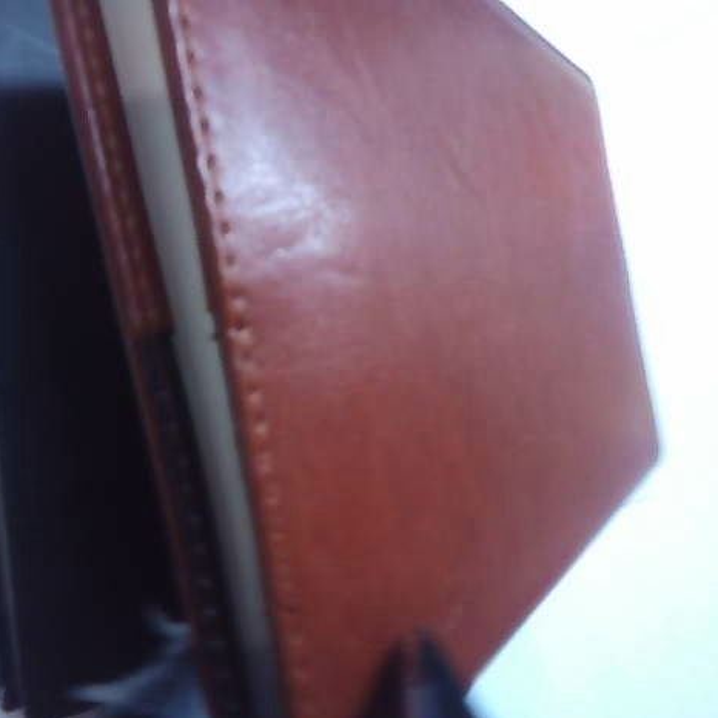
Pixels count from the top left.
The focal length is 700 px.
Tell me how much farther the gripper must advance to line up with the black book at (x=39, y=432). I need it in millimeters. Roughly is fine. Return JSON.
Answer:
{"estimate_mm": 58}
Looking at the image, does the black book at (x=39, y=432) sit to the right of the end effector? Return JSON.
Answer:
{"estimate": false}
